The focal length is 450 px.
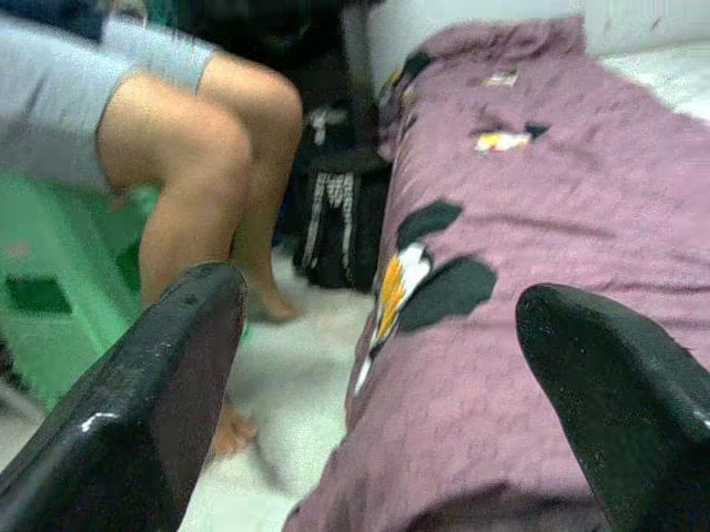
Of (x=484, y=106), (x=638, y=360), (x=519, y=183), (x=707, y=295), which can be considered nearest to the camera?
(x=638, y=360)

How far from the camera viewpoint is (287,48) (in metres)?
1.021

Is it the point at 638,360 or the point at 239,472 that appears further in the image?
the point at 239,472

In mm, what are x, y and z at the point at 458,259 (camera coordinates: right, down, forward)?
(95, -6, 414)

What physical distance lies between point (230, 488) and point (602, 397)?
801mm

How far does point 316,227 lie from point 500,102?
0.517 metres

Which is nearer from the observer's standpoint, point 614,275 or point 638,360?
point 638,360

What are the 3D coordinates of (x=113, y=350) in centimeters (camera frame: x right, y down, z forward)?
(-3.6, 1.2, 6.5)

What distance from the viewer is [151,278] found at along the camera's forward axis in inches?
23.12

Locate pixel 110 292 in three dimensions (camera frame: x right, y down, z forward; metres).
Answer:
(-0.406, 0.042, 0.730)

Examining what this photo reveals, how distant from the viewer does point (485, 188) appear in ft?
1.791

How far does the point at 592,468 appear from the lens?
7.8 cm

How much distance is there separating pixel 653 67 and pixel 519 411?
1.204m

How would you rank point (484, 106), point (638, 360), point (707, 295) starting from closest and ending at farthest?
point (638, 360) → point (707, 295) → point (484, 106)

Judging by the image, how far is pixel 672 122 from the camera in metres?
0.653

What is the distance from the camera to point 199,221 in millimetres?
563

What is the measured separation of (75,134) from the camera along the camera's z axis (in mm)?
537

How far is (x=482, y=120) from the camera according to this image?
83.4cm

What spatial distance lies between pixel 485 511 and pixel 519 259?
220 millimetres

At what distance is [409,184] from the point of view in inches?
25.79

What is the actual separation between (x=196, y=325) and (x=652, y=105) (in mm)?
887

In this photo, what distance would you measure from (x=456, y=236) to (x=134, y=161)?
16.03 inches

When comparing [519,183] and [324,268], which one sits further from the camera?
[324,268]
